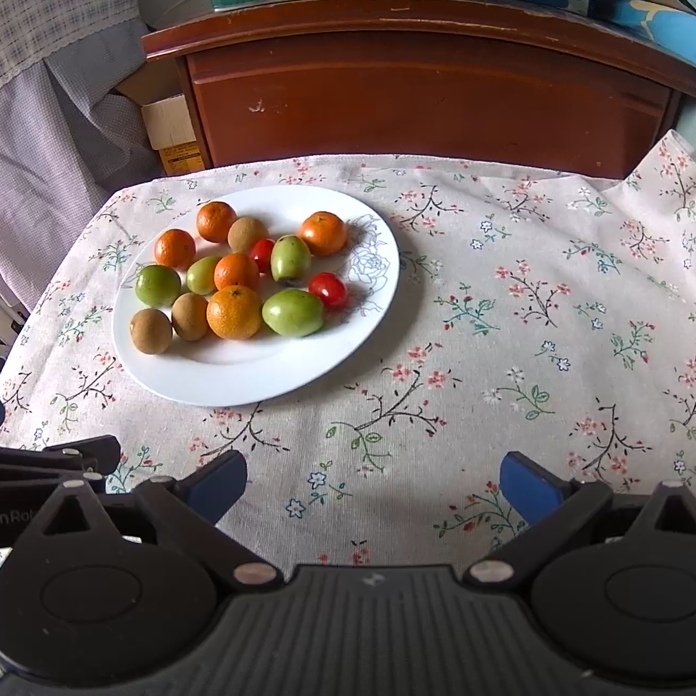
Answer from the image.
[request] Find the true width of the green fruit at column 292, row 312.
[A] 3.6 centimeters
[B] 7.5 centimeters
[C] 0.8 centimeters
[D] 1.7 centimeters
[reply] A
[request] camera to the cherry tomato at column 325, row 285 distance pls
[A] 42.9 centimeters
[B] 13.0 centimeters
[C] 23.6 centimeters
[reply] C
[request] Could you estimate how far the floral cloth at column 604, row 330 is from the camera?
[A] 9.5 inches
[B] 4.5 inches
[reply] A
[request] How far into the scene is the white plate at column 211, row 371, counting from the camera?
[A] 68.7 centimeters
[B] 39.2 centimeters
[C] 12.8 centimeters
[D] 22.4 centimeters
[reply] D
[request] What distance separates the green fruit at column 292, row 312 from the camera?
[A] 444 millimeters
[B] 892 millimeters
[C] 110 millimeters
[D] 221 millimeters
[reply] D
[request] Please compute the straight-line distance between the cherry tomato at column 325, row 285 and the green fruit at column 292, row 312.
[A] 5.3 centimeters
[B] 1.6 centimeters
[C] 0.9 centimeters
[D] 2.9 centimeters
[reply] D
